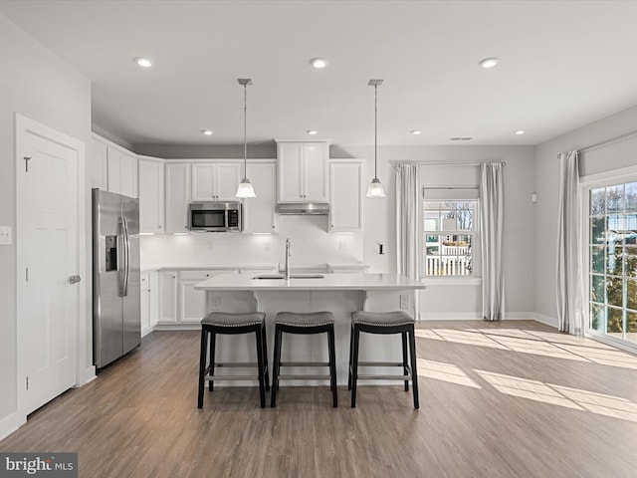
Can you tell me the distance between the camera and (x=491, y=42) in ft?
9.72

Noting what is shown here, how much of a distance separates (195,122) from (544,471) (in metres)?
4.78

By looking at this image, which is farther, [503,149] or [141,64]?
[503,149]

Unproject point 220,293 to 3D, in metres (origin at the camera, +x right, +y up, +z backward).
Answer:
(-0.84, -0.47, -3.50)

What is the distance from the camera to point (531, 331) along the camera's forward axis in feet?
18.2

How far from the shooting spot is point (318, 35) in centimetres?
285

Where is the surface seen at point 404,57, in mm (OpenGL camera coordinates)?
(680, 1435, -3205)

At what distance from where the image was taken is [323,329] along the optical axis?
3.04m

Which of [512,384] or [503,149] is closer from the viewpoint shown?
[512,384]

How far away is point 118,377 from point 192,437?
158 centimetres

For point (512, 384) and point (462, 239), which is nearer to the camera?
point (512, 384)

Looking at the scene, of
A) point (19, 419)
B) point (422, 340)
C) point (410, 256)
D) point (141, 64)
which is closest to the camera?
point (19, 419)

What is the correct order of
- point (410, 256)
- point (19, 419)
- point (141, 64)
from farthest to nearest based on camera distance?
point (410, 256) → point (141, 64) → point (19, 419)

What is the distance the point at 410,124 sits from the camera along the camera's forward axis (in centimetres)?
514

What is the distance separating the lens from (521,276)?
636 cm

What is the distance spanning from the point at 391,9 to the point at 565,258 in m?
4.44

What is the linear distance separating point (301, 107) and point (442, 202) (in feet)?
10.0

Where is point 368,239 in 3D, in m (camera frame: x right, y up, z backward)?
(0.79, -0.01, -6.34)

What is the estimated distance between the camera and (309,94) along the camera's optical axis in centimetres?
402

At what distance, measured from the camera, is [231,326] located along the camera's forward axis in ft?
9.88

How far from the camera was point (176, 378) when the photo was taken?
3.73 m

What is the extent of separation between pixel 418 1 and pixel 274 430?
286 cm

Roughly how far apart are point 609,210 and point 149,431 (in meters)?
5.45
